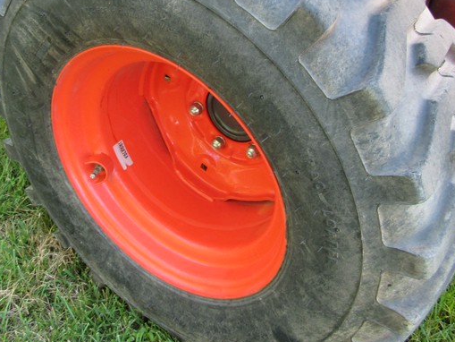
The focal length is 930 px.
the orange wheel rim located at (169, 171) estimated length (centimetres): 41.3
camera-nearest of the orange wheel rim located at (169, 171) and the rear tractor tire located at (240, 115): rear tractor tire
